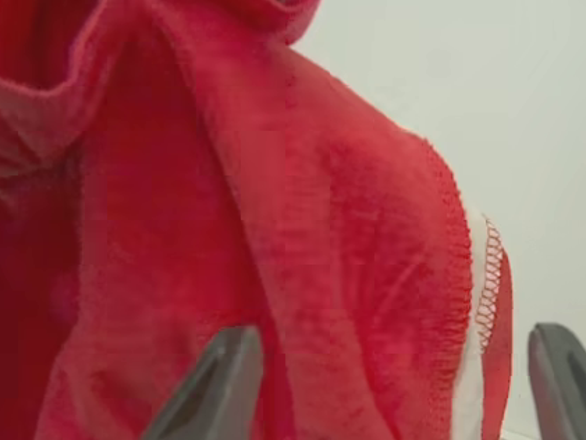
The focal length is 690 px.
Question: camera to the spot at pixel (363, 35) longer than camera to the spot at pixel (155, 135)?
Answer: Yes

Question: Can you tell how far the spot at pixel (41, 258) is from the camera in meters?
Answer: 0.163 m

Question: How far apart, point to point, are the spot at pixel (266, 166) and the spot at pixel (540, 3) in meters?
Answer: 0.517 m

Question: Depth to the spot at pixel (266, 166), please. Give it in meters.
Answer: 0.133 m

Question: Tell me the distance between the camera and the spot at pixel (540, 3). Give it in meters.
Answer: 0.572 m

